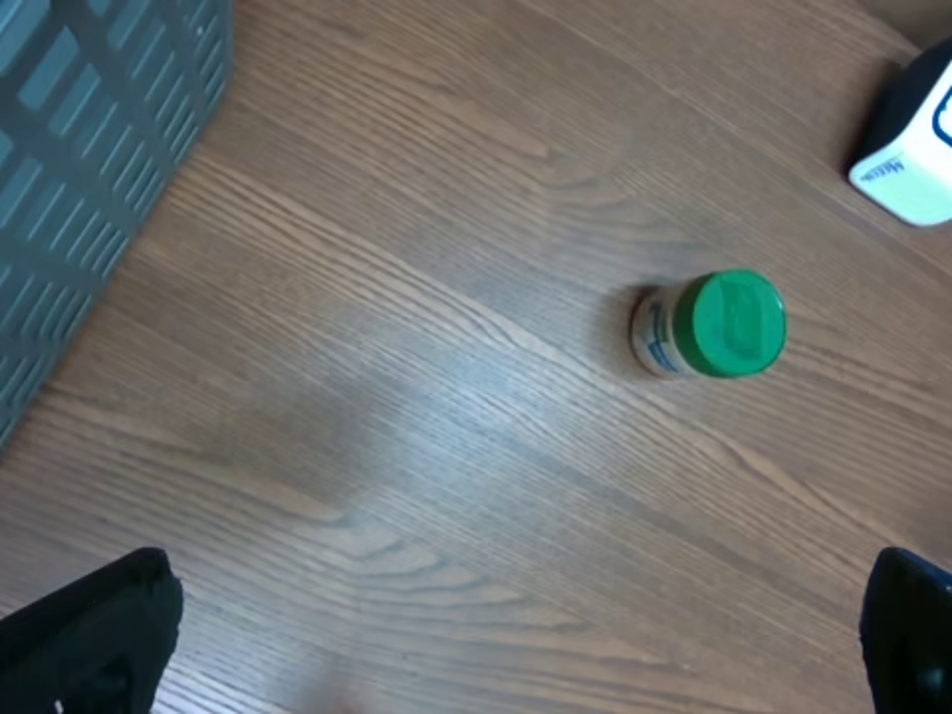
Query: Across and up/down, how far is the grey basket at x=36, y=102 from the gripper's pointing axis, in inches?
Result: 5.4 inches left / 2.3 inches up.
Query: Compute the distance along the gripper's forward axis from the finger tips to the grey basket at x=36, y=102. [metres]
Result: 0.136 metres.
